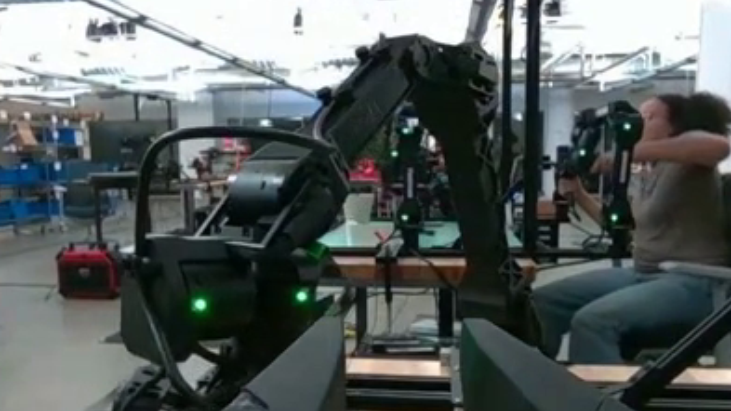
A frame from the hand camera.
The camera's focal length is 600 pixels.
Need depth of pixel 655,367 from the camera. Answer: Approximately 0.68 meters
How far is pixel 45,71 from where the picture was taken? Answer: Approximately 5.46 meters
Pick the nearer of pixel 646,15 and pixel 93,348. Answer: Pixel 93,348
